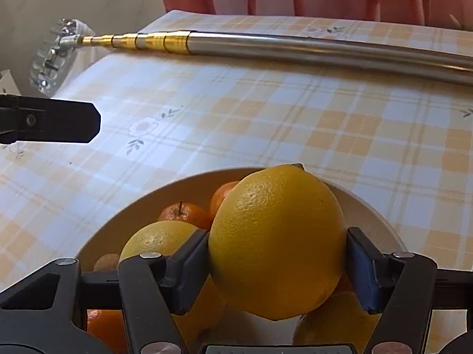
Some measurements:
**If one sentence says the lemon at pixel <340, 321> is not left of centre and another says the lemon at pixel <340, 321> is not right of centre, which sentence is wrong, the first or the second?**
the second

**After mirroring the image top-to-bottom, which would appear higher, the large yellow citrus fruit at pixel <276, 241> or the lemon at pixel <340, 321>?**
the lemon

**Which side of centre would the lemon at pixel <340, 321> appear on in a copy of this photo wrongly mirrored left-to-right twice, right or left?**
right

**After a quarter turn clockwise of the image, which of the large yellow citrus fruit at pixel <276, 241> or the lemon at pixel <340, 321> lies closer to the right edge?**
the large yellow citrus fruit

